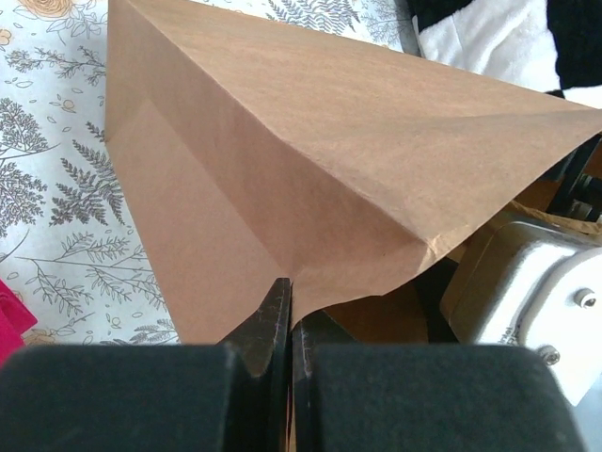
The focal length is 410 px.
### the paper bag located at column 304, row 141 further than 87 millimeters from cam
Write 1 for yes and 0 for no.
1

### How far is the paper bag located at column 304, row 141 to the spot at pixel column 44, row 267? (Unit: millimetres) A rough figure will do.
I get 266 millimeters.

### Is the spot at pixel column 578, row 43 more in the foreground than the spot at pixel column 138, row 89? Write 1 for yes and 0 for no.
0

### Quick one: depth of the spot at pixel column 301, row 24? (Unit: millimetres) A rough figure will do.
Roughly 471 millimeters from the viewpoint.

### Please tell me the depth of the spot at pixel column 44, row 267 as seen from the camera. (Unit: millimetres) A rough figure will do.
Around 299 millimeters.

